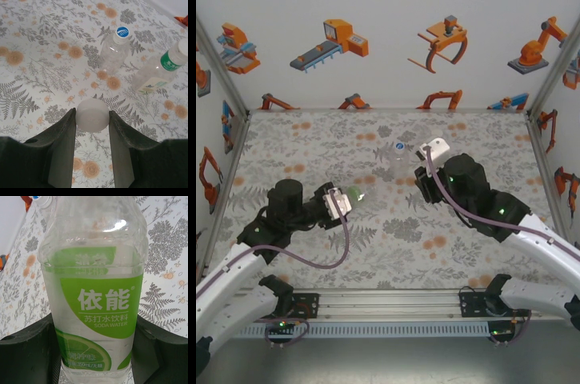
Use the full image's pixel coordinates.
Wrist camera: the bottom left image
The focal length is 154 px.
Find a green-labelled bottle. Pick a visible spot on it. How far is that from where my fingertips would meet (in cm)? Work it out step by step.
Where the fingertips would meet: at (95, 309), depth ≈ 14.9 cm
Green-labelled bottle: at (95, 294), depth ≈ 7.4 cm
Forward = object depth − fingertip depth = 7.4 − 14.9 = -7.5 cm
Right of the fingertips ≈ 0.0 cm
Down from the fingertips ≈ -1.7 cm
Straight-line distance = √(forward² + right² + down²) = √((-7.5)² + 0.0² + (-1.7)²) = 7.7 cm
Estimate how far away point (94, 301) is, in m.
0.08
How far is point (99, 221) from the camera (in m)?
0.07
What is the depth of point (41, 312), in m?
0.43
